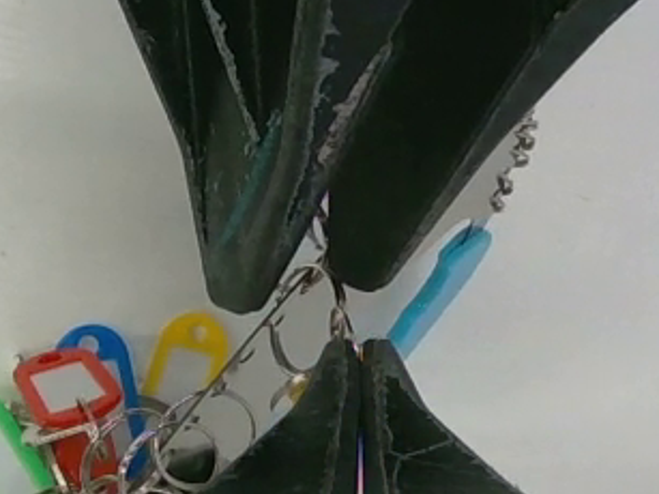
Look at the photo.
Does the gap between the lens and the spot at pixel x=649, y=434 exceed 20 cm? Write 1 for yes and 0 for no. 1
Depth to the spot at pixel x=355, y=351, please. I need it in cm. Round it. 14 cm
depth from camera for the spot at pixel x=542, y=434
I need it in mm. 329 mm
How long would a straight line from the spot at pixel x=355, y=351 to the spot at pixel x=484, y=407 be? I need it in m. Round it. 0.19 m
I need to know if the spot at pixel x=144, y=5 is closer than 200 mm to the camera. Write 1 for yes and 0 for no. 1
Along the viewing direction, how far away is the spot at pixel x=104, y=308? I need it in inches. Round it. 10 in
